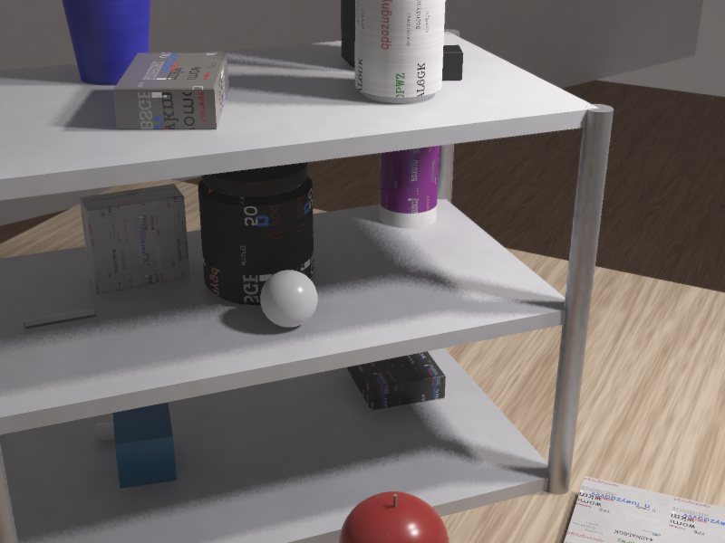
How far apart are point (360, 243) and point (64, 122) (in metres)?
0.30

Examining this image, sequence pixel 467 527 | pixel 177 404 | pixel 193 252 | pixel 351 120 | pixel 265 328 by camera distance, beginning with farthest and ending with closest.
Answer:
pixel 177 404
pixel 193 252
pixel 467 527
pixel 265 328
pixel 351 120

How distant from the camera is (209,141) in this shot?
669mm

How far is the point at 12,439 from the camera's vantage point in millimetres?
923

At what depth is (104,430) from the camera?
0.92 metres

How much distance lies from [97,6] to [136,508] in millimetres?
394

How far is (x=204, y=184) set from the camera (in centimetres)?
79.5

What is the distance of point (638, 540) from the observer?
79.9 cm

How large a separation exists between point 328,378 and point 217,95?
0.40 meters

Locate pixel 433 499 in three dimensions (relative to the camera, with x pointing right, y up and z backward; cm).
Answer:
(5.9, -18.7, -85.2)

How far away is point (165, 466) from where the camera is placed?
2.831 ft

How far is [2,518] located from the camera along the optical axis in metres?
0.69

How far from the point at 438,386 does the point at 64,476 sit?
0.34 m

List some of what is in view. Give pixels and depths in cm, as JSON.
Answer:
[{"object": "jar", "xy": [255, 228], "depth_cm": 77.6}, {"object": "box", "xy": [399, 380], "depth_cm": 96.8}]

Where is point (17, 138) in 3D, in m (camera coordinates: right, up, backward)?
(-0.224, 0.087, -0.673)

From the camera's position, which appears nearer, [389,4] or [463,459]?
[389,4]

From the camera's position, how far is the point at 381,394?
3.160ft

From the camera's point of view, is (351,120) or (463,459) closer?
(351,120)
